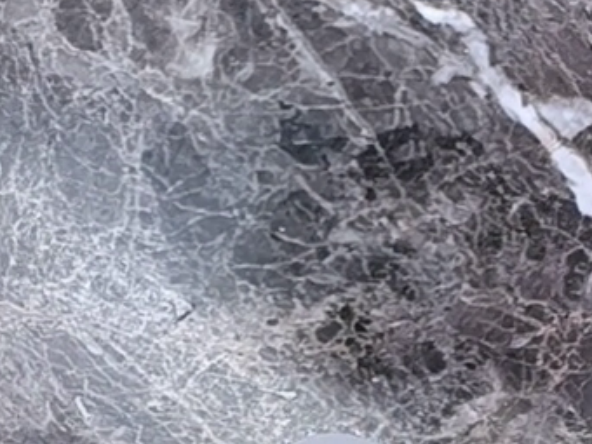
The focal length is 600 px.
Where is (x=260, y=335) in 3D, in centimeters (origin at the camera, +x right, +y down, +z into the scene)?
(-0.8, 2.4, 12.6)

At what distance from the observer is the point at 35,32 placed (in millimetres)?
119

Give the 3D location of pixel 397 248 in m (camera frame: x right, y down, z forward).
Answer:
(0.020, 0.005, 0.118)

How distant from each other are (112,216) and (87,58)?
0.112 feet

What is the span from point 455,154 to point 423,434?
2.45 inches

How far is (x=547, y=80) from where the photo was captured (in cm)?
10.7

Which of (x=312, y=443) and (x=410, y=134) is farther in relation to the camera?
(x=410, y=134)

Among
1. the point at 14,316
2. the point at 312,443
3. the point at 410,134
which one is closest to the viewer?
the point at 312,443

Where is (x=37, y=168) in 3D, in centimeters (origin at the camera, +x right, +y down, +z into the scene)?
(-5.8, -1.2, 12.5)

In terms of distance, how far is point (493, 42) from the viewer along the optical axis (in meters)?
0.107

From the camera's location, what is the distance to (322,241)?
120mm

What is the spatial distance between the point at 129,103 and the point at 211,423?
74 millimetres

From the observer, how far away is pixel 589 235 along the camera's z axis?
0.369 feet

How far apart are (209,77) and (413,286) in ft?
0.193

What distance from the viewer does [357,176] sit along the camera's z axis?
11.6 centimetres

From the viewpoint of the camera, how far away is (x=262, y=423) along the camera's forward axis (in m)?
0.130

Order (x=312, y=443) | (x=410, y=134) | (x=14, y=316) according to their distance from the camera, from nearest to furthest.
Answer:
(x=312, y=443) → (x=410, y=134) → (x=14, y=316)

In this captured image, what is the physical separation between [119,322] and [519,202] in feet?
0.295

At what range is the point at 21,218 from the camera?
128 mm

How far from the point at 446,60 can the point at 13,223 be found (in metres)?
0.102

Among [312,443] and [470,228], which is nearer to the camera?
[312,443]

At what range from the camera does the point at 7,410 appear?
5.53 inches
